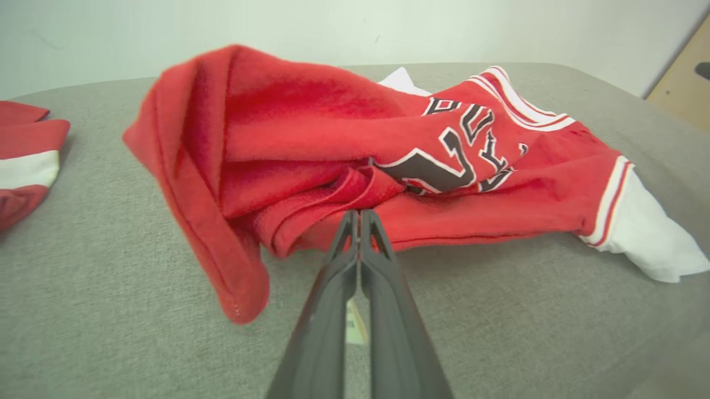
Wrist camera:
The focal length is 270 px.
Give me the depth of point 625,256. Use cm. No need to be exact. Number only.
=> 19
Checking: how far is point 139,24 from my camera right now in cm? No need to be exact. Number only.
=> 41
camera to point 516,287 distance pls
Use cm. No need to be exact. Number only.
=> 16
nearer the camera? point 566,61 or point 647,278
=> point 647,278
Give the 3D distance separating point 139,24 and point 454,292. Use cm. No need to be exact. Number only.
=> 57
